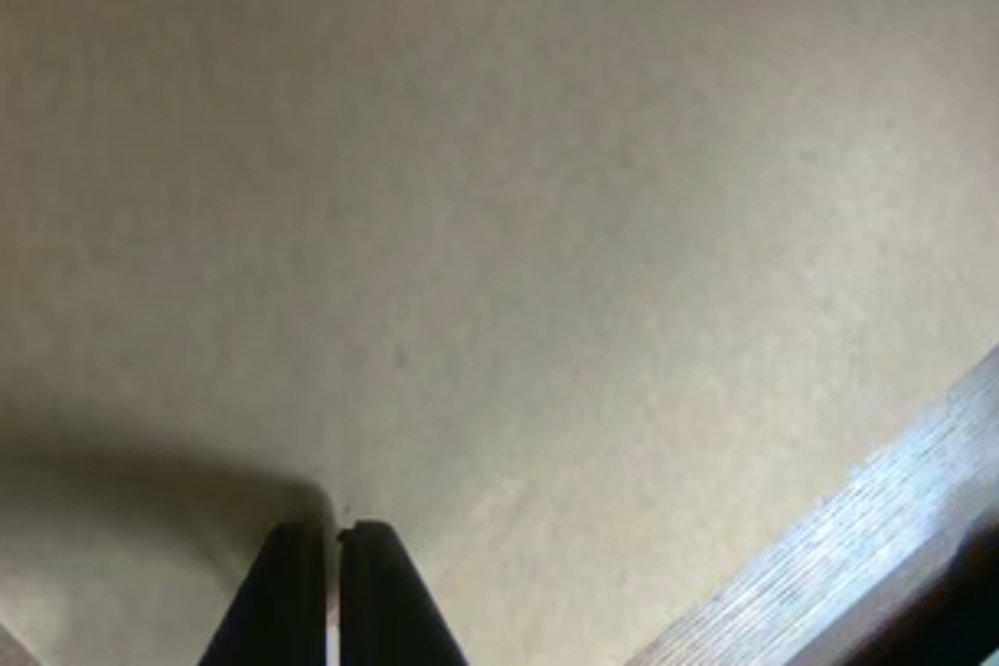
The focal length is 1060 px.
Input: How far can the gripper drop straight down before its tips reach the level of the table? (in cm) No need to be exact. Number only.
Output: 11
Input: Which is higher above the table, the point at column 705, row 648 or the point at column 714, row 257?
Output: point at column 714, row 257
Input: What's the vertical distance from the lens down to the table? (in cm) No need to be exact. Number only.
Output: 18
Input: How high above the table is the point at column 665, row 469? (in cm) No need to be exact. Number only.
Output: 10
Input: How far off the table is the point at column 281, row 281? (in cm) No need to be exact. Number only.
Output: 10
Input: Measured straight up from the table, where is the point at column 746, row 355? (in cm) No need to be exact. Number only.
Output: 10
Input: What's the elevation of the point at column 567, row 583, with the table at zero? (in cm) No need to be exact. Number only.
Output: 10
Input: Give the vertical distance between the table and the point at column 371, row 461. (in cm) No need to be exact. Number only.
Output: 10
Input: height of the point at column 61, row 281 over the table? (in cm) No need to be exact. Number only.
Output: 10
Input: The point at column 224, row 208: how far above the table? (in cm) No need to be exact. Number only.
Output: 10
